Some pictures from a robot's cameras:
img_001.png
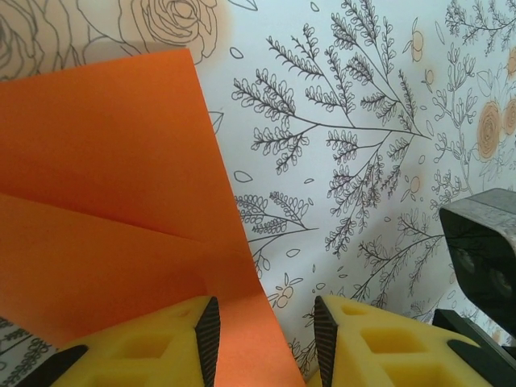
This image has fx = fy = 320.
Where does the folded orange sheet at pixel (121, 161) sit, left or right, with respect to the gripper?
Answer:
left
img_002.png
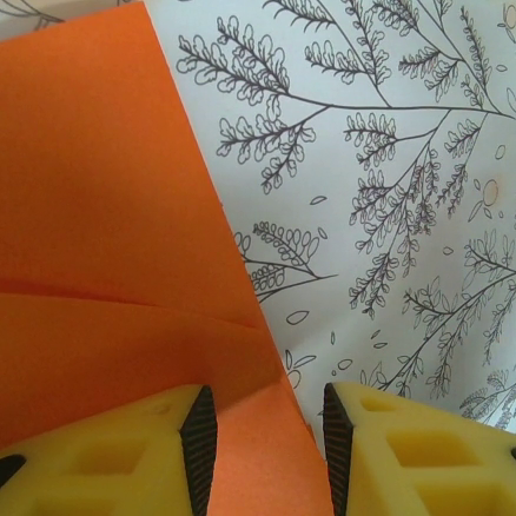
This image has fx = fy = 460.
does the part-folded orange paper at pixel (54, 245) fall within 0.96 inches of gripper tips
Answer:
No
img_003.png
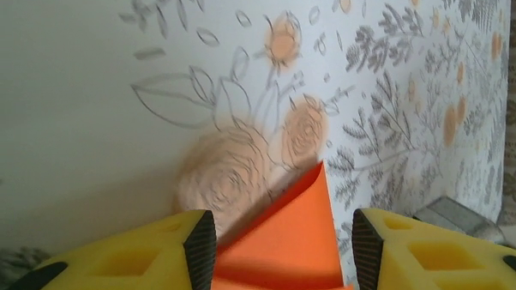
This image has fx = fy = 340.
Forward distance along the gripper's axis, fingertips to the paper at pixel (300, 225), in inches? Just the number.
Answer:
1.2
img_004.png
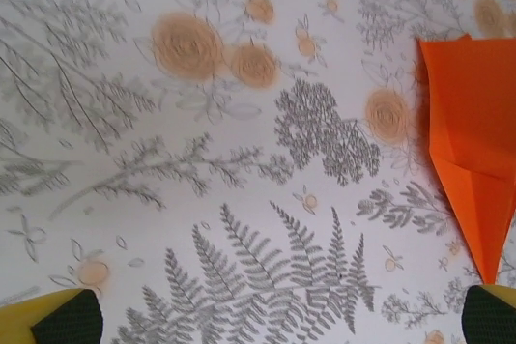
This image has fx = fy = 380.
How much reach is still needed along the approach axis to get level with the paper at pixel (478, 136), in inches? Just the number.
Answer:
7.4
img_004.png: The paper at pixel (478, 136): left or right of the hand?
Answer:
right
